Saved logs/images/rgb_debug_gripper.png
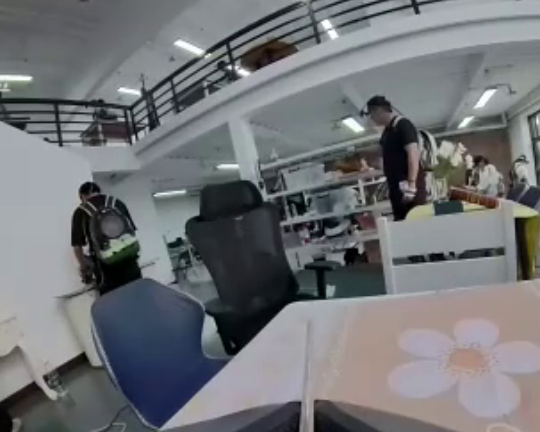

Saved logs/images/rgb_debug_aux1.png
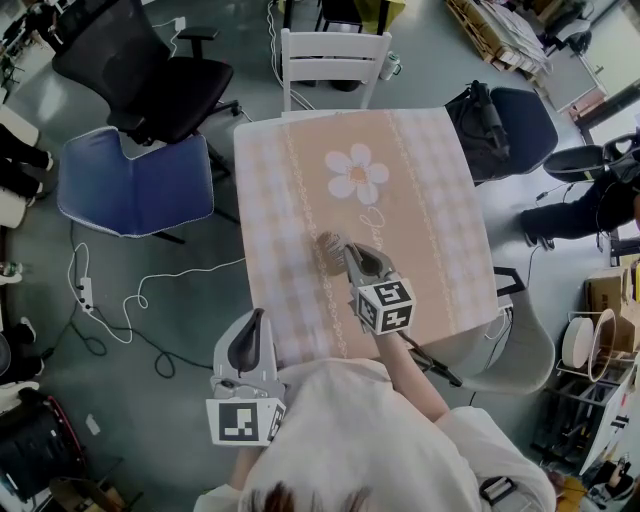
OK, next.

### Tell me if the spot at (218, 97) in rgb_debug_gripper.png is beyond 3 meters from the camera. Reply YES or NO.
YES

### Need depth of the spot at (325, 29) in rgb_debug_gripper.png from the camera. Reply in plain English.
3.36 meters, roughly.

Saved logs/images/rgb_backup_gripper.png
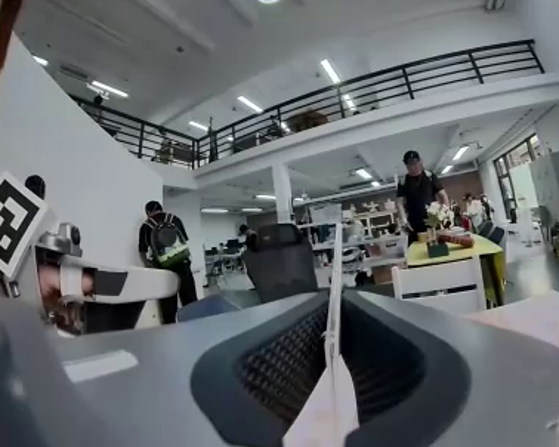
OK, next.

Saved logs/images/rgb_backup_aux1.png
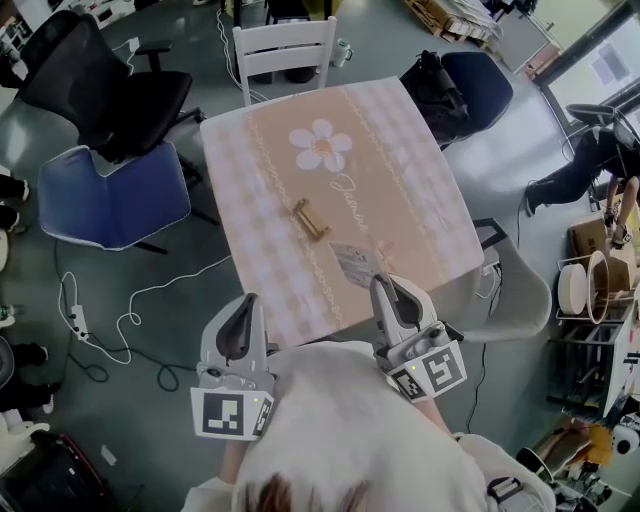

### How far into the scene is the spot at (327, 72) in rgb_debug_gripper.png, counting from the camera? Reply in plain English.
3.13 meters, roughly.

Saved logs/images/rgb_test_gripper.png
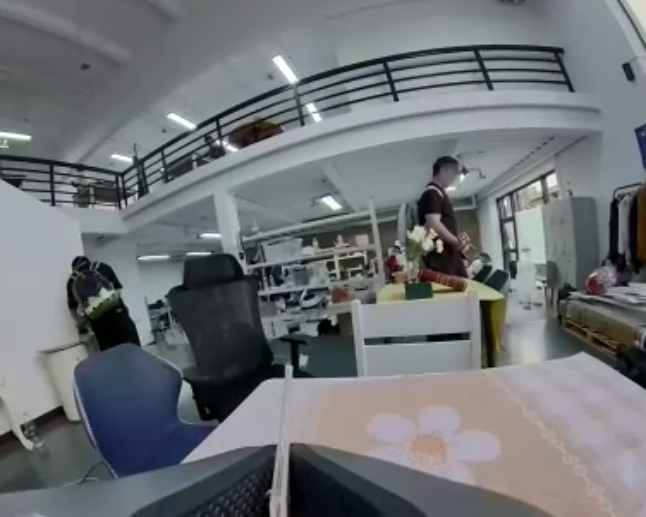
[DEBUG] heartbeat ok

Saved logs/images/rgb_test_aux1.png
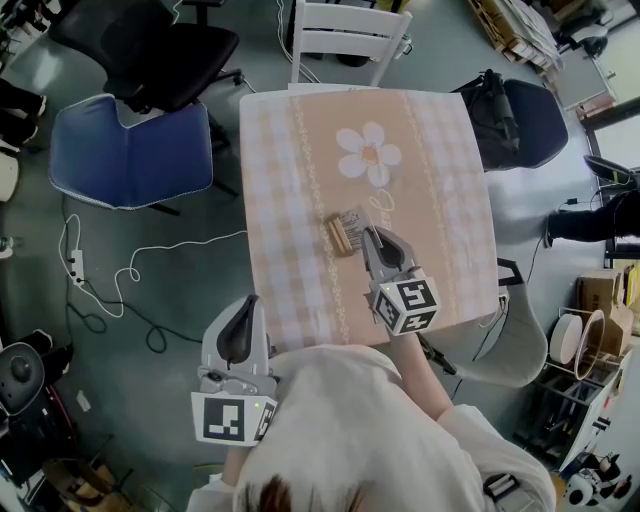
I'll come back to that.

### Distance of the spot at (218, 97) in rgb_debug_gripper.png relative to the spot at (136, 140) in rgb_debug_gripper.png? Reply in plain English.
Roughly 2.41 meters in a straight line.

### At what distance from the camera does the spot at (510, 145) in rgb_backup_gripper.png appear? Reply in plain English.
I'd estimate 3.27 meters.

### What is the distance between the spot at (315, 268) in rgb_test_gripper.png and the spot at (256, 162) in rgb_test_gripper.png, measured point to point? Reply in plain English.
About 1.69 meters.

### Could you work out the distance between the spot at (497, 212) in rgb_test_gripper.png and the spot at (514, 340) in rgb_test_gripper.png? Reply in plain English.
approx 4.23 meters

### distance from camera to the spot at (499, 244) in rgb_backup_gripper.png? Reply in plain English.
Roughly 1.03 meters.

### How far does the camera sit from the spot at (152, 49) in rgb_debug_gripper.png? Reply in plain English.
Looks like 5.57 meters.

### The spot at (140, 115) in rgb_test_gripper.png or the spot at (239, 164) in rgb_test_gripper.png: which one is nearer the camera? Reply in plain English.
Pretty sure it's the spot at (239, 164) in rgb_test_gripper.png.

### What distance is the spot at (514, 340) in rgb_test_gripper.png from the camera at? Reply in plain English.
About 2.68 meters from the camera.

